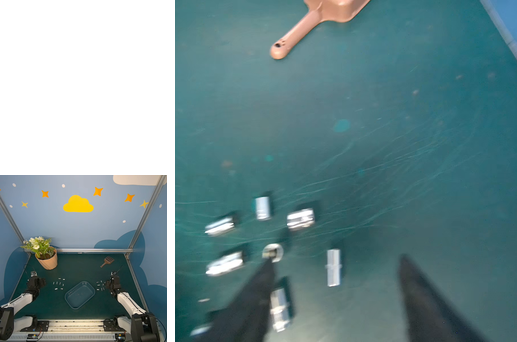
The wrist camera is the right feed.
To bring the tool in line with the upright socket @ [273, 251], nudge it left.
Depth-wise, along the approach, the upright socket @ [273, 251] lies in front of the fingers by 6.5 centimeters.
